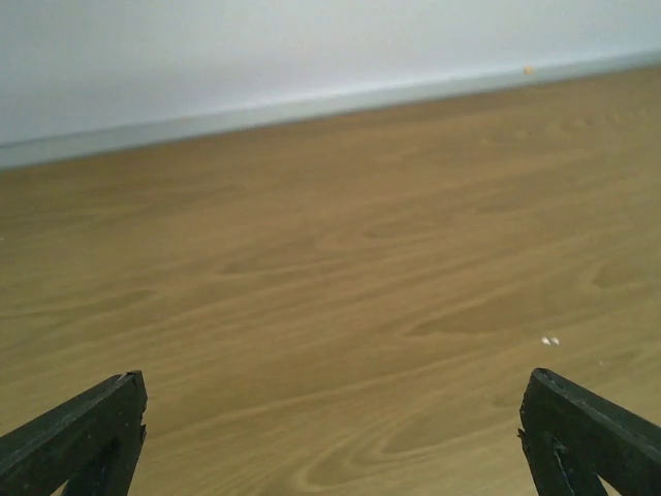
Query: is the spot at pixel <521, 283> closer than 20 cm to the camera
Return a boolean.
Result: False
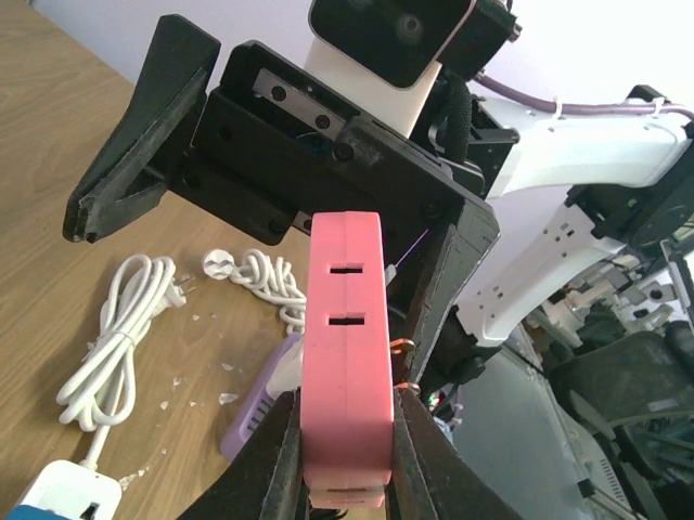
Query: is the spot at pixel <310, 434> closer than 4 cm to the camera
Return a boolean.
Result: False
